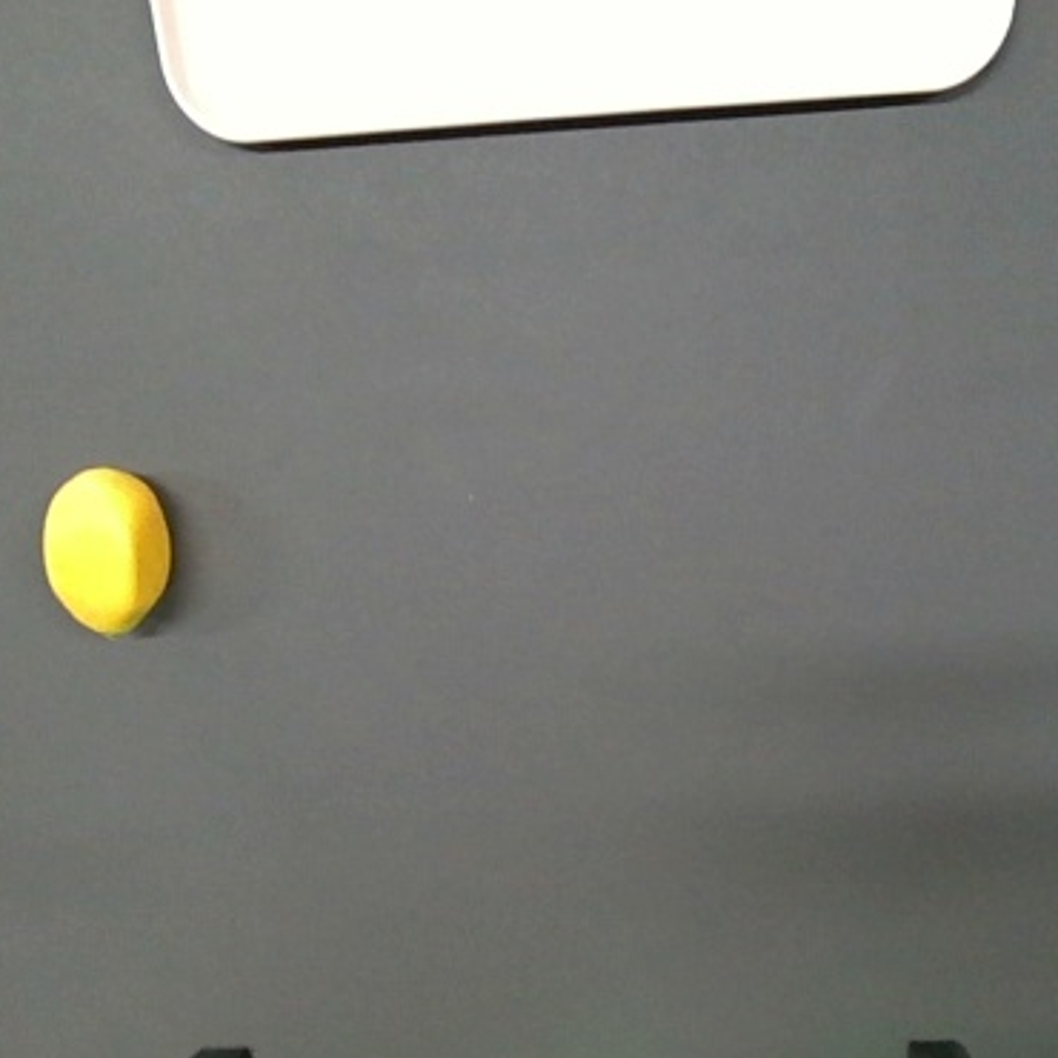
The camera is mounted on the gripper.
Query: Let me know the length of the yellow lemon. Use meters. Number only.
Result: 0.086
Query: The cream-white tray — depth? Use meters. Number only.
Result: 0.498
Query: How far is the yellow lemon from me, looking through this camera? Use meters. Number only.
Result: 0.551
